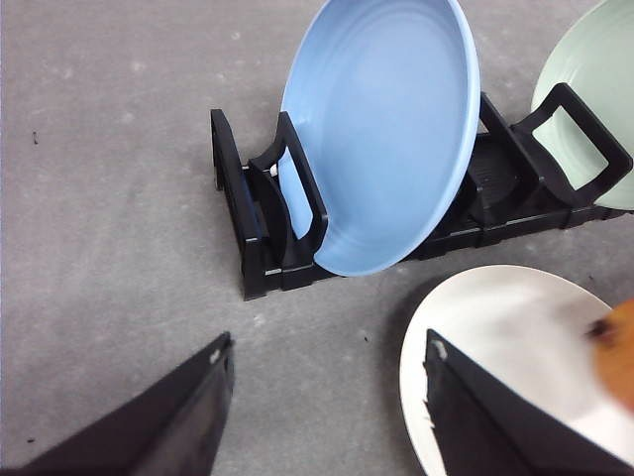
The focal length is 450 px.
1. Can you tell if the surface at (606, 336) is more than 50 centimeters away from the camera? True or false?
false
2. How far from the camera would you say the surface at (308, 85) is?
37.0 centimeters
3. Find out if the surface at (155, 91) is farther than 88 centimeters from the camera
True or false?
false
